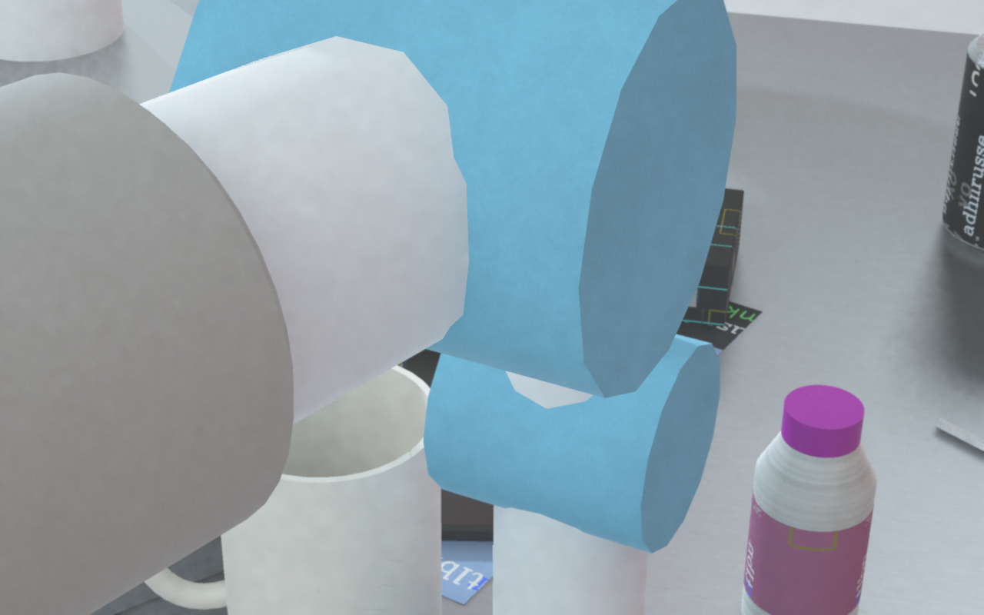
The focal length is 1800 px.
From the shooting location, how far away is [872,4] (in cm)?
321.5

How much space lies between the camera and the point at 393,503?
2.098ft

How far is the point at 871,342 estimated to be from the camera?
91.1 cm

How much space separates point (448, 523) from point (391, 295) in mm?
518

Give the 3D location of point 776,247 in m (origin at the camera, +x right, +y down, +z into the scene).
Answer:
(0.157, -0.033, 0.996)

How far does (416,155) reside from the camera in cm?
26.1

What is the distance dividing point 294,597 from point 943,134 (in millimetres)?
625

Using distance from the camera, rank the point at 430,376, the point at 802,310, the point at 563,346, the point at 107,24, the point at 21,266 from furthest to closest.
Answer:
the point at 802,310
the point at 430,376
the point at 107,24
the point at 563,346
the point at 21,266

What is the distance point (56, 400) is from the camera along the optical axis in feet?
0.674

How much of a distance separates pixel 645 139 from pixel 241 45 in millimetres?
65

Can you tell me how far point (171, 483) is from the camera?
221mm

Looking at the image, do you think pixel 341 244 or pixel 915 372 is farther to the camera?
pixel 915 372

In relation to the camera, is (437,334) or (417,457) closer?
(437,334)

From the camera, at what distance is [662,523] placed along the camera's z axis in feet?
1.828

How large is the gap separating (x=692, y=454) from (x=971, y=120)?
464 mm

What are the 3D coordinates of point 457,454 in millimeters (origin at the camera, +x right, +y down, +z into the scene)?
(-11, 45, 555)

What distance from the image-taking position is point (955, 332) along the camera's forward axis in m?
0.920

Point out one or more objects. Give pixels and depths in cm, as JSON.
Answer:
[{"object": "mug", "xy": [338, 520], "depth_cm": 63.3}]
